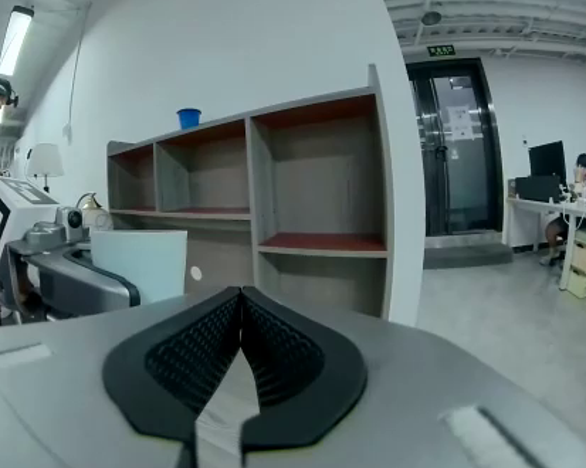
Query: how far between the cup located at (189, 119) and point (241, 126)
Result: Around 18.2 cm.
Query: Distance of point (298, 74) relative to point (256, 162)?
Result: Around 27.4 cm.
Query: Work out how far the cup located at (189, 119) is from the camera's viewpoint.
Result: Around 48.7 cm.
